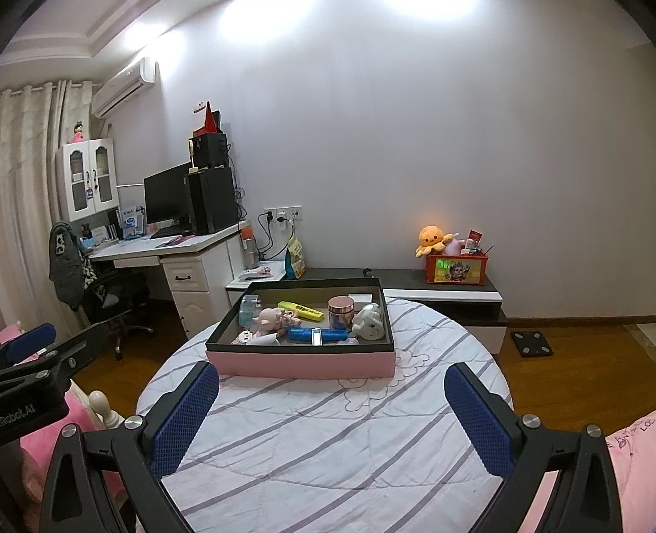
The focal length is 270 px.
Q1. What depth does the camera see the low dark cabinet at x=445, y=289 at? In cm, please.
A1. 124.6 centimetres

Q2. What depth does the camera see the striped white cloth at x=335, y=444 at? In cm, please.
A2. 25.2 centimetres

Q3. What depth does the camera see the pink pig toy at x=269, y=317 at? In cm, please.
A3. 44.2 centimetres

